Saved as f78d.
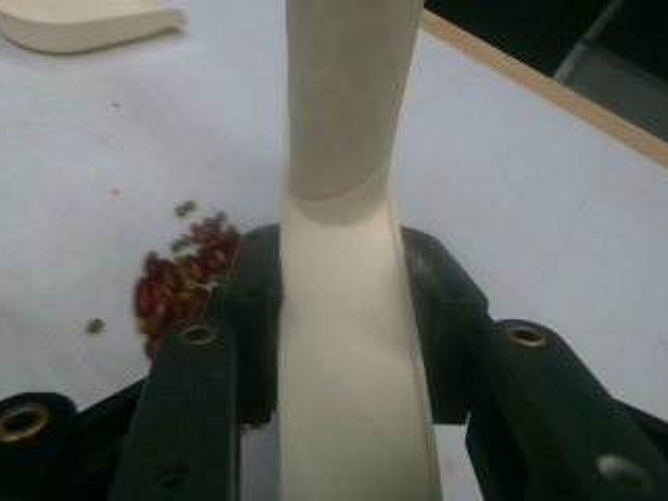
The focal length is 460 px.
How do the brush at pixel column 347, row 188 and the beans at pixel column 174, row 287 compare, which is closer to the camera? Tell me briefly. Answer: Going with the brush.
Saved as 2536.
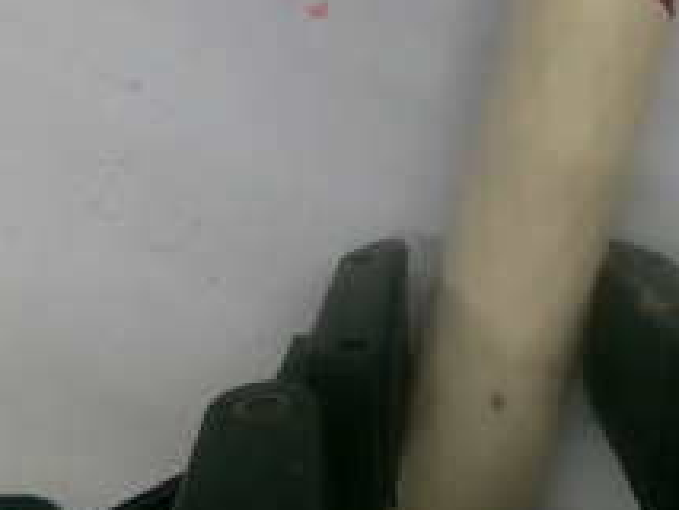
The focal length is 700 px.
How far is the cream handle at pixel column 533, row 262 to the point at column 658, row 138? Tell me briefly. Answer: My estimate is 0.044m.
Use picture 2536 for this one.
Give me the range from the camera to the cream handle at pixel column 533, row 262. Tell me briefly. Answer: Depth: 0.081m.
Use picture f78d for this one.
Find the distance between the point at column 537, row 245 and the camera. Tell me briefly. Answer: Estimated at 0.257m.
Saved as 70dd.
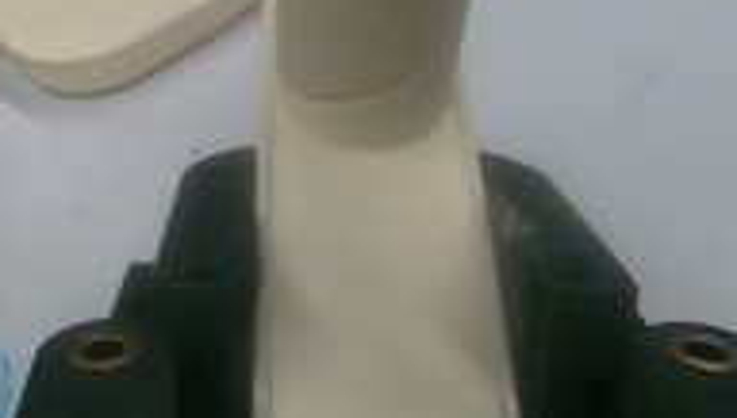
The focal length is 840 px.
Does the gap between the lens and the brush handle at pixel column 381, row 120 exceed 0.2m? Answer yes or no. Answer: No.
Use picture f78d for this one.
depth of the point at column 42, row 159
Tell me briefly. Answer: The depth is 0.193m.
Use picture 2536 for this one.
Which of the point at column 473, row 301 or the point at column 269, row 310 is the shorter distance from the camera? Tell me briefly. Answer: The point at column 473, row 301, it seems.
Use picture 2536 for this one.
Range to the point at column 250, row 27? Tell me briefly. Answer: About 0.117m from the camera.
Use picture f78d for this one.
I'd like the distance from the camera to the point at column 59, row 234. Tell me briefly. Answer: 0.172m, roughly.
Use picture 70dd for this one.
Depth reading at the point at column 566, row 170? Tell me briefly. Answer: Maybe 0.273m.
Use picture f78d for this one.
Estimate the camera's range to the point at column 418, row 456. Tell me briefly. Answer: Maybe 0.074m.
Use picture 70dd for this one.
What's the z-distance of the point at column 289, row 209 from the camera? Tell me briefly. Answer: The point at column 289, row 209 sits about 0.095m away.
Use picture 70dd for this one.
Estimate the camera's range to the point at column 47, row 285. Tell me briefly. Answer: It's roughly 0.249m from the lens.
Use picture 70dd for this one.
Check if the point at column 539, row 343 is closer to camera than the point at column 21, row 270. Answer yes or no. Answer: Yes.
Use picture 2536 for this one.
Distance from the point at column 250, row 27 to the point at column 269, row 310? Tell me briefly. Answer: About 0.046m, straight-line.
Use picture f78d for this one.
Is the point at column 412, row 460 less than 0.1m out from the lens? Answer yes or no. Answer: Yes.
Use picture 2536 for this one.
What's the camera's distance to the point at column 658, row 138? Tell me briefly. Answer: About 0.108m.
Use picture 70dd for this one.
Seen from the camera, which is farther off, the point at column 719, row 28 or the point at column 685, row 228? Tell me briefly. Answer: Farther: the point at column 719, row 28
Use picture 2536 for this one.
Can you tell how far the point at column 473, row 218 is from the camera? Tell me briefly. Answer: I'd say 0.084m.
